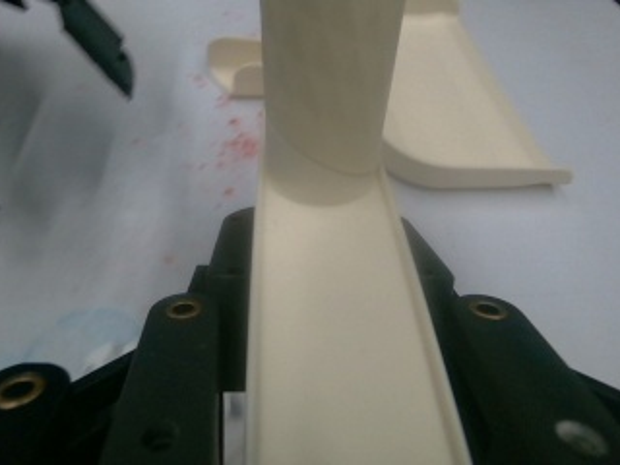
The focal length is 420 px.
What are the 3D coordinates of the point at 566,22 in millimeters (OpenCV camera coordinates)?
(202, -166, 346)

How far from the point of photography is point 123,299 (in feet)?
0.53

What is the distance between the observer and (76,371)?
14.3 cm

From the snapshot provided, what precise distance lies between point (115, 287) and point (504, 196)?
19.3cm

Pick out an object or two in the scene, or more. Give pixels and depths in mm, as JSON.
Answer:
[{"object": "brush", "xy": [334, 320], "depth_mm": 76}]

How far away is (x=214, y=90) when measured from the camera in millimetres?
240

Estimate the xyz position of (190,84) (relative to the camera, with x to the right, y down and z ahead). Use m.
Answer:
(-0.070, -0.087, 0.240)

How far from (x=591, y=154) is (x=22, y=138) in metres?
0.31

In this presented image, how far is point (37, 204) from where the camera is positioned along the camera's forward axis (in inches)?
7.05

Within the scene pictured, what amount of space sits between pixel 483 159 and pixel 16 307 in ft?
0.76

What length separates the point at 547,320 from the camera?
0.608 ft

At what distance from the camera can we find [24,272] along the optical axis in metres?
0.16

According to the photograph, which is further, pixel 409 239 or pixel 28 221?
pixel 28 221

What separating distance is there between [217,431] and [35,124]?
8.59 inches

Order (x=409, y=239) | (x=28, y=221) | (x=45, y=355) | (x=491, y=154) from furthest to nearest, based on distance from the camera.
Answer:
(x=491, y=154), (x=28, y=221), (x=45, y=355), (x=409, y=239)

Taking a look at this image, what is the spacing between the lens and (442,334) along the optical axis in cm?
7.7

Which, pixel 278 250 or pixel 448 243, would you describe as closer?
pixel 278 250

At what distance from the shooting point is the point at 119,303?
15.9cm
